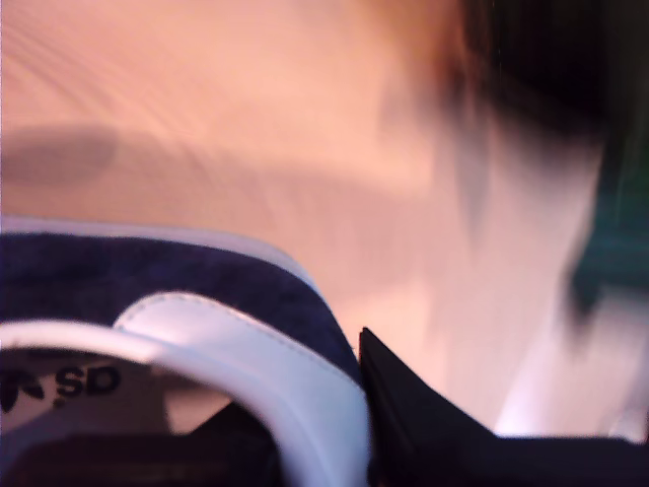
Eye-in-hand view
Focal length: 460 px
The camera sees the point at (486, 245) at a depth of 328 mm.
The actual distance between the point at (393, 333) and the point at (486, 245) is close to 91 mm.
The camera sees the point at (30, 60) at a depth of 246 mm.
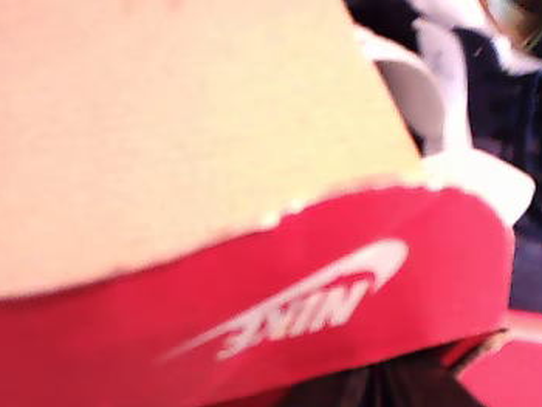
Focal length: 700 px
The camera sees the point at (282, 381) at a depth of 107 mm.
The actual distance between the point at (373, 373) and the point at (445, 375) is close to 14 mm.
The camera sees the point at (346, 362) at a depth of 106 mm.
